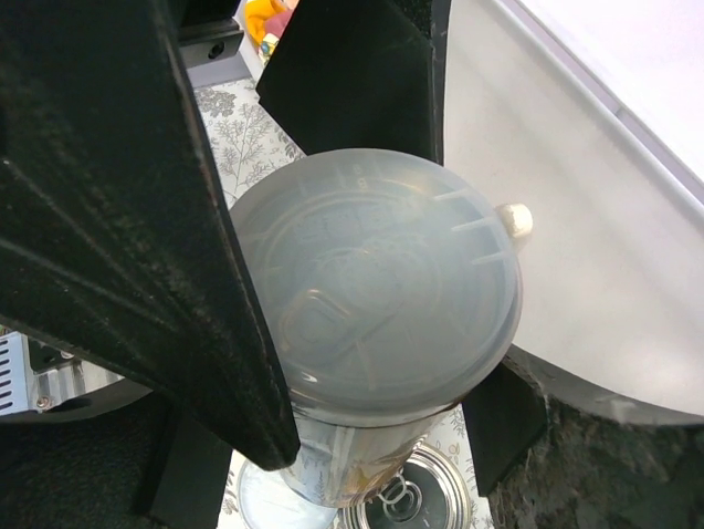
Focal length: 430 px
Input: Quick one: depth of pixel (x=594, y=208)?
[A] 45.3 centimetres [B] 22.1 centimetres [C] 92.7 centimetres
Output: [B] 22.1 centimetres
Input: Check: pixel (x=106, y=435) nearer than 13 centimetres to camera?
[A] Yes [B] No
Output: [A] Yes
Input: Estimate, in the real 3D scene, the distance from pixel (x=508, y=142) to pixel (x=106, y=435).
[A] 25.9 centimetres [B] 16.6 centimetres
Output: [A] 25.9 centimetres
